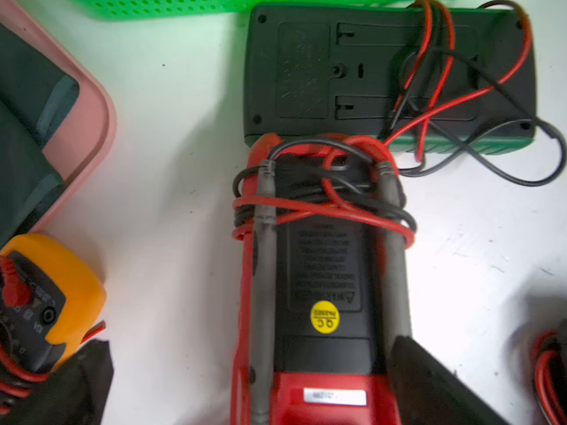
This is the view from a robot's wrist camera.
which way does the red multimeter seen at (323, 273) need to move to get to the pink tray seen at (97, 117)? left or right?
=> Left
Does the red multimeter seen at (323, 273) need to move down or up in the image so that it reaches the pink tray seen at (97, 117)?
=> Up
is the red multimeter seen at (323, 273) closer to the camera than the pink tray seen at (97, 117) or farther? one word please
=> Closer
